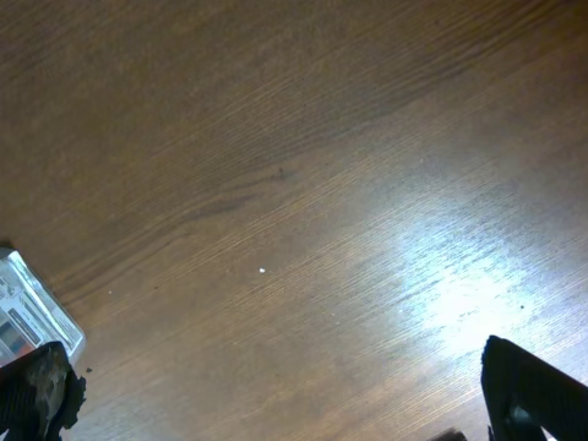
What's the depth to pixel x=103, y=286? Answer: Estimated at 32.8 cm.
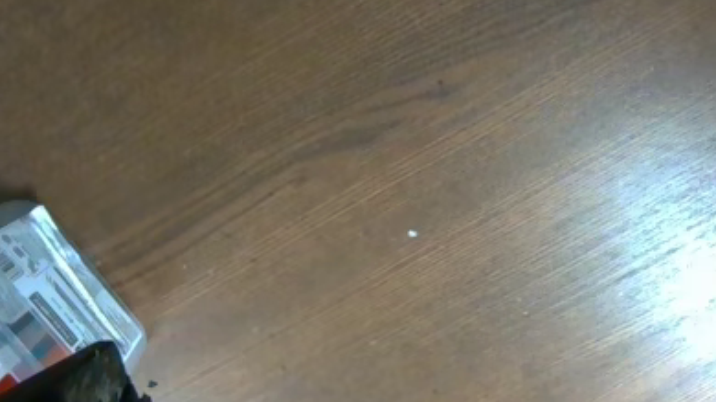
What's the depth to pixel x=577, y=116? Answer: Estimated at 32.3 cm.
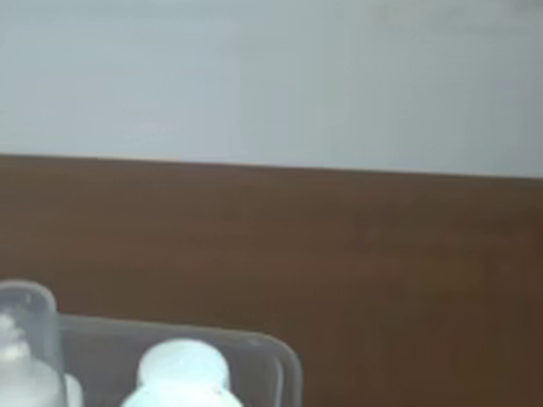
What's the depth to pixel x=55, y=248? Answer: Estimated at 54.5 cm.
